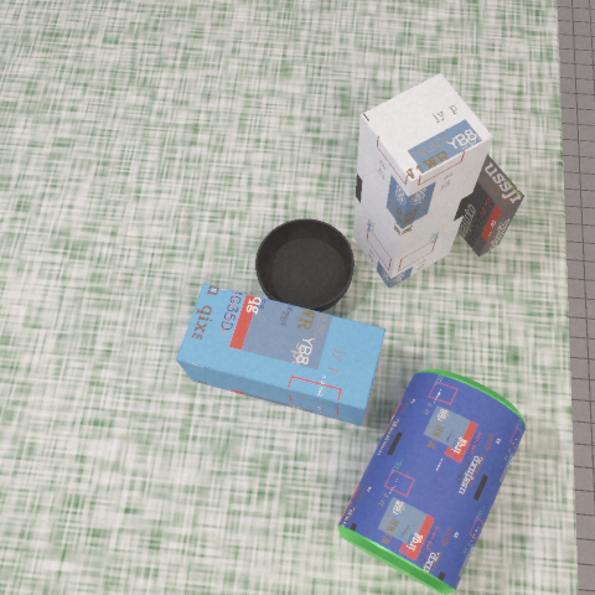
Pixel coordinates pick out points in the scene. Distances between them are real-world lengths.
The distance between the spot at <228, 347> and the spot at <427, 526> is 15.4 centimeters.
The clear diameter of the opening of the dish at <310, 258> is 6.5 centimeters.
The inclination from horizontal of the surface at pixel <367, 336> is 0 degrees.
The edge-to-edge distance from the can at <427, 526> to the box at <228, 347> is 1.5 centimeters.
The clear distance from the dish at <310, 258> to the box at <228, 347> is 0.8 centimeters.
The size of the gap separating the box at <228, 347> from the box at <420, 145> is 4.8 centimeters.
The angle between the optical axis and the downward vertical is 21 degrees.
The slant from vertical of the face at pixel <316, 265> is 90 degrees.
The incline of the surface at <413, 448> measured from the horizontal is 30 degrees.
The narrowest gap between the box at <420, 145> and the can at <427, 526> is 7.2 centimeters.
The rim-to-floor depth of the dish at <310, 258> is 2.1 centimeters.
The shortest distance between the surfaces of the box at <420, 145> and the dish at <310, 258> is 1.2 centimeters.
